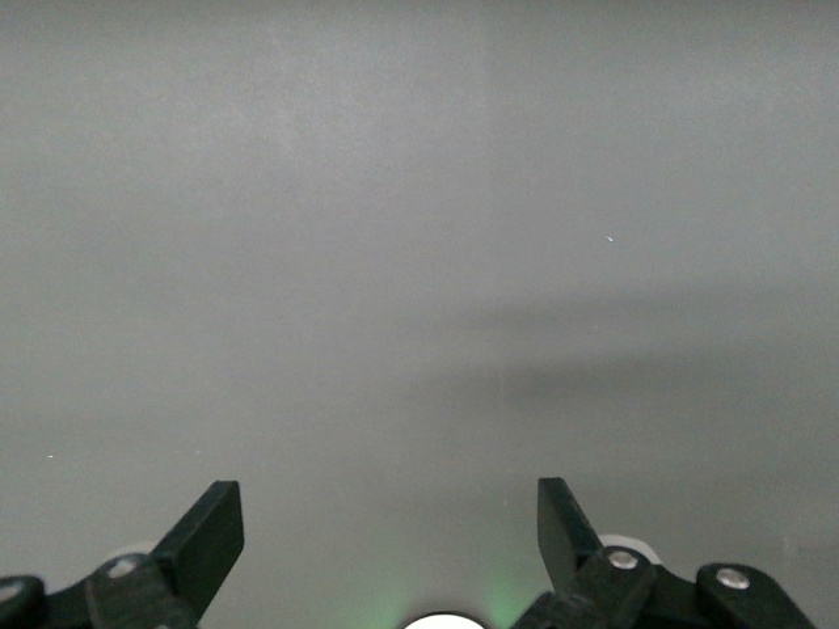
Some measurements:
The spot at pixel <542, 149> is zero millimetres above the table.
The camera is five hundred fifty-seven millimetres above the table.
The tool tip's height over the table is four hundred fourteen millimetres.
